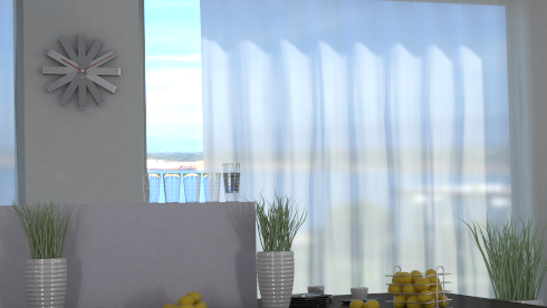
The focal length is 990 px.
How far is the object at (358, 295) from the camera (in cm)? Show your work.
Endpoints: (342, 300), (378, 294)
Physical size ≈ 16.2 cm
Size in the image = sqrt((378 - 342)^2 + (300 - 294)^2) = 36 px
Depth = focal length * physical size / size in the image = 990 * 16.2 / 36 = 445.5 cm
